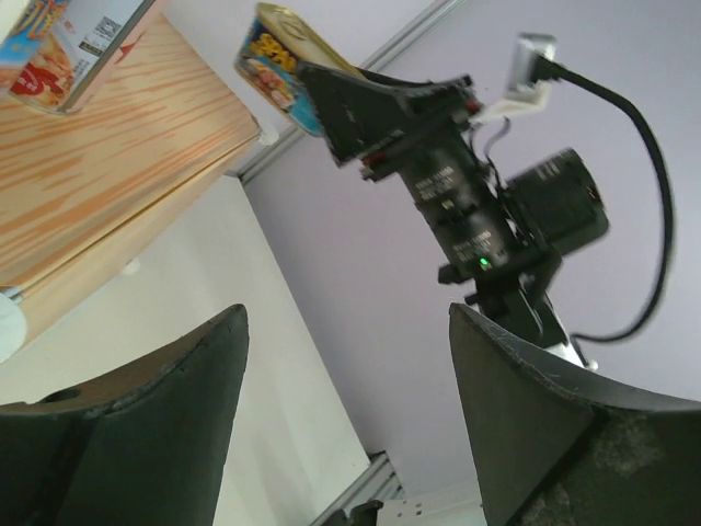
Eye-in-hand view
Comparing how far the spot at pixel (137, 145) and the spot at pixel (448, 482) are from the camera, the nearer is the spot at pixel (137, 145).
The z-distance from the camera to the spot at pixel (23, 124) is 0.249 m.
The estimated depth of the spot at pixel (32, 271) from the camera is 0.195 m.
